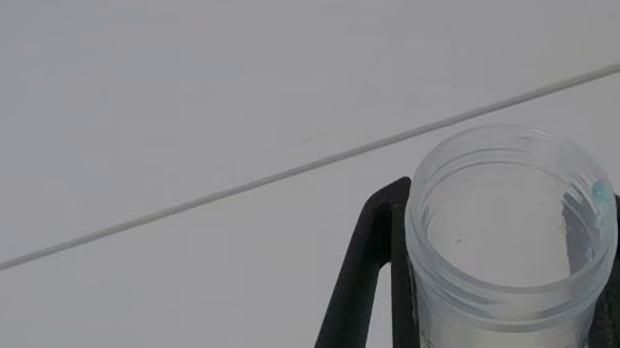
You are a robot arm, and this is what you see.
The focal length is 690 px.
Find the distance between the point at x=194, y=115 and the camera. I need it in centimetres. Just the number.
52.0
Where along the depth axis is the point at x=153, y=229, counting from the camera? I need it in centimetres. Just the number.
48.9
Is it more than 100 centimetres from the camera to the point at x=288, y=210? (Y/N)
N
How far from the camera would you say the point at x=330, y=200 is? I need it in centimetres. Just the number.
44.1
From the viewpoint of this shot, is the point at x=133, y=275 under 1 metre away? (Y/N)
Y
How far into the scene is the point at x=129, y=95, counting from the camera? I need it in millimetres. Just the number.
556
